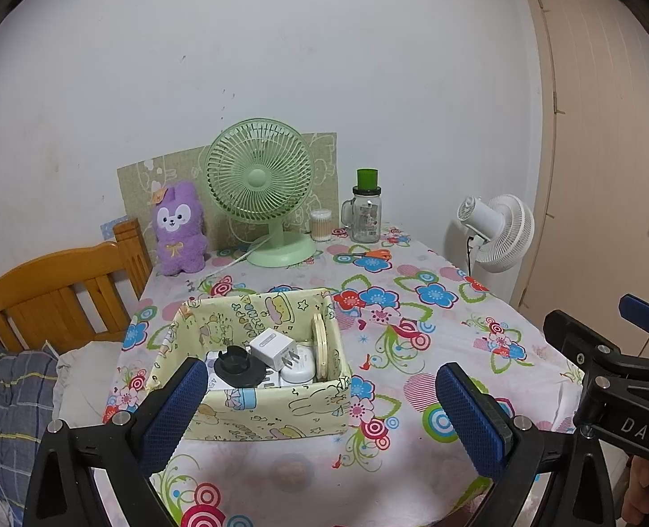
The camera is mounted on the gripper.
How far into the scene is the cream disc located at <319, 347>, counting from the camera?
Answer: 29.3 cm
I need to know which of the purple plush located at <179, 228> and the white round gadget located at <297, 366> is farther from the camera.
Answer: the purple plush
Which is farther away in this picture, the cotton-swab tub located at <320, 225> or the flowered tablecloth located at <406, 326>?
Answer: the cotton-swab tub
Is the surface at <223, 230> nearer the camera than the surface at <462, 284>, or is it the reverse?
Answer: the surface at <462, 284>
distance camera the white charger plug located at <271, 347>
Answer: 31.4 cm
